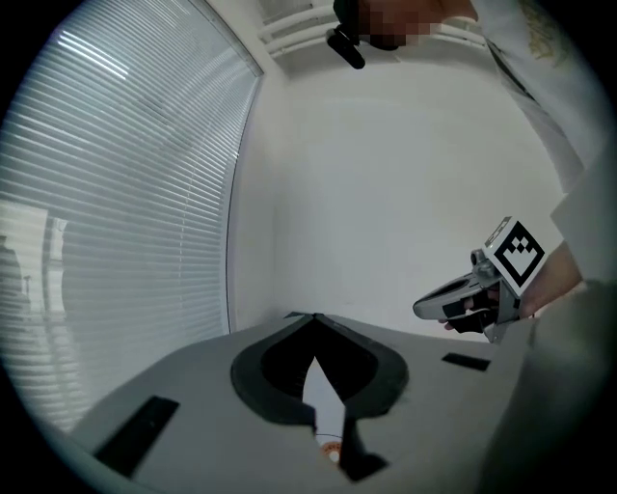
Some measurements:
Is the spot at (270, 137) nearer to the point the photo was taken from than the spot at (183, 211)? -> no
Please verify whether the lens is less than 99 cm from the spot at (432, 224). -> yes
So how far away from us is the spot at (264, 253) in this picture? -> 67 cm
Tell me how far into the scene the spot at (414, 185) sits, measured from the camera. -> 55 cm
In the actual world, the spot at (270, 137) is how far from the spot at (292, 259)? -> 73 cm
